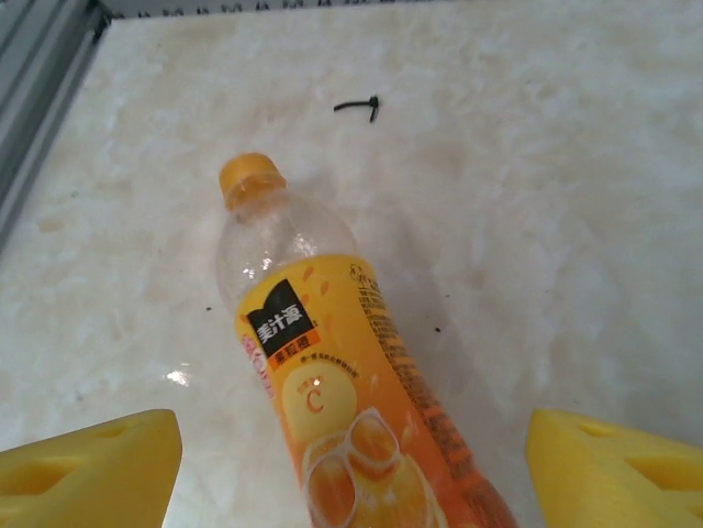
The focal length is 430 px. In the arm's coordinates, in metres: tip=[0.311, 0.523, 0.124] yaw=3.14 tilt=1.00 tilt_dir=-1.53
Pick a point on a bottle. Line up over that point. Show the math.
Bottle: at (381, 459)
Spot straight below the gripper: (363, 459)
Gap right in the picture ≈ 0.005 m
Gap up in the picture ≈ -0.001 m
Picture right, in the arm's axes = (cos(yaw), sin(yaw)) = (cos(3.14), sin(3.14)) = (-1.000, 0.002)
Picture up, in the arm's axes = (-sin(yaw), cos(yaw)) = (-0.002, -1.000)
Move = gap right * picture right + gap up * picture up = 0.005 * (-1.000, 0.002) + (-0.001) * (-0.002, -1.000) = (-0.005, 0.001) m
Goal = tip + move = (0.311, 0.523) + (-0.005, 0.001) = (0.306, 0.524) m
Distance to move = sqrt((-0.005)^2 + 0.001^2) = 0.005 m
Lined up before moving (within 0.02 m)? 0.005 < 0.02, so yes
